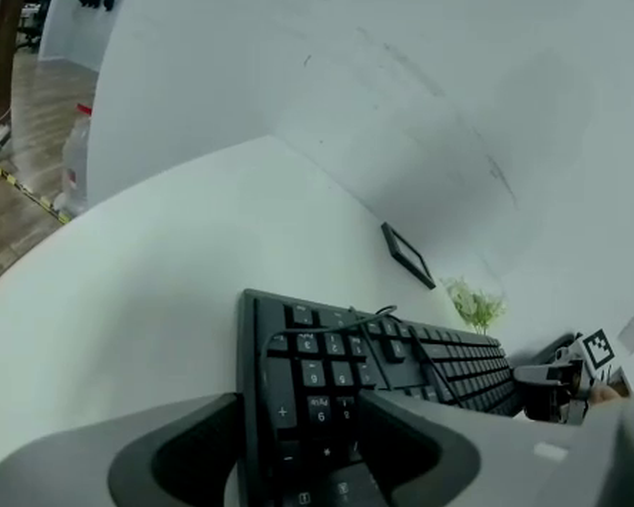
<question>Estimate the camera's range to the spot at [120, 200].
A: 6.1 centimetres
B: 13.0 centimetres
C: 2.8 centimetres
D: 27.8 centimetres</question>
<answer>B: 13.0 centimetres</answer>
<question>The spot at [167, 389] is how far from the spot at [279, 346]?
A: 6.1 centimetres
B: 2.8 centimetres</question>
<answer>A: 6.1 centimetres</answer>
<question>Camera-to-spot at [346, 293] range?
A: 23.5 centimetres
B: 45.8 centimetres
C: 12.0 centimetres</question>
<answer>A: 23.5 centimetres</answer>
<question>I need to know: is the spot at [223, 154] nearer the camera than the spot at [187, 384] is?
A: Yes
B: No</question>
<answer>B: No</answer>
